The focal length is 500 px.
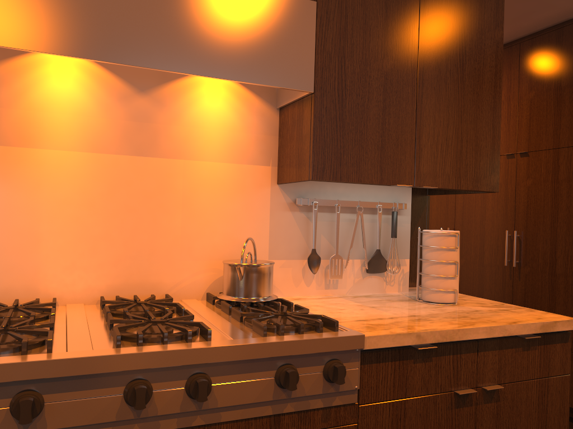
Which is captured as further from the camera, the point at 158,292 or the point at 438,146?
the point at 438,146

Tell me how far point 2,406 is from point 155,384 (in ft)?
1.03

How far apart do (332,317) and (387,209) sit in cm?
75

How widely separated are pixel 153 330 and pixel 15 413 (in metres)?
0.38

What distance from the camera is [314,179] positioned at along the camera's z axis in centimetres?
173

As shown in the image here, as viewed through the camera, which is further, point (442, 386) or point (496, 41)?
point (496, 41)

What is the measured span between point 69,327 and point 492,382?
1.31 meters

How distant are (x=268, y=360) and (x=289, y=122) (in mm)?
964

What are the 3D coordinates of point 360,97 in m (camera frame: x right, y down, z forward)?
(0.27, -0.43, 1.80)

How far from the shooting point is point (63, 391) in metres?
1.08

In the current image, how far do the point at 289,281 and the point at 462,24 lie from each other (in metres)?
1.25

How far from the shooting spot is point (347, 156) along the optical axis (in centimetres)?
178

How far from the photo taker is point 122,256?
1762 mm

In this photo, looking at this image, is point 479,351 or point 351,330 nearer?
point 351,330

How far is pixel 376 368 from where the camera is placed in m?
1.43

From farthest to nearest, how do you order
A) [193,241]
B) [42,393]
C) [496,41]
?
1. [496,41]
2. [193,241]
3. [42,393]

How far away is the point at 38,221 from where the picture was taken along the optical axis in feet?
5.42

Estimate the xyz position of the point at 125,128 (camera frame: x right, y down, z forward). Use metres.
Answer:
(-0.57, -0.31, 1.76)

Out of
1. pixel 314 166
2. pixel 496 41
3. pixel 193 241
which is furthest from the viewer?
pixel 496 41

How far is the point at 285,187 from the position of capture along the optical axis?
6.62 ft

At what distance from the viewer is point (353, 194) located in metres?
2.15

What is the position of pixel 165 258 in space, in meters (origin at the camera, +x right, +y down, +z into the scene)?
(-0.44, 0.16, 1.82)

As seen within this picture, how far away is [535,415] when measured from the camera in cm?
170
